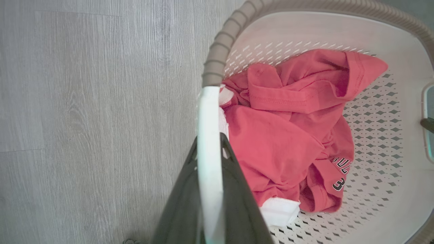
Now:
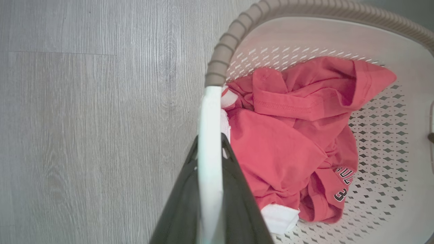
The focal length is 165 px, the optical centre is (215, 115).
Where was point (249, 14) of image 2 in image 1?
moved
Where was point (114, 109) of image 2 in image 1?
[121, 61]
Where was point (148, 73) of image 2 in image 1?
[147, 32]
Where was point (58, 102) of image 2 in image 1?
[76, 53]
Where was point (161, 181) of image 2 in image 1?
[159, 121]
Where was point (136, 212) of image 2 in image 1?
[140, 143]
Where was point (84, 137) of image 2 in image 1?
[98, 82]
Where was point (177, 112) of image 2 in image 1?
[172, 66]
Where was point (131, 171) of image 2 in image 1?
[136, 111]
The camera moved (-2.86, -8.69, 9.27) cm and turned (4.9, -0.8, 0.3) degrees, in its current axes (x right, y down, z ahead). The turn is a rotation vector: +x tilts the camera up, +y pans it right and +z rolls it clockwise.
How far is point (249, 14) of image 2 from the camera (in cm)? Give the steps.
In image 1: it moved, so can't triangulate
Estimated depth: about 9.1 cm
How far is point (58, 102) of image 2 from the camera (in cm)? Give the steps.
In image 1: (76, 53)
Lens distortion: too large to triangulate
Estimated depth: about 29.6 cm
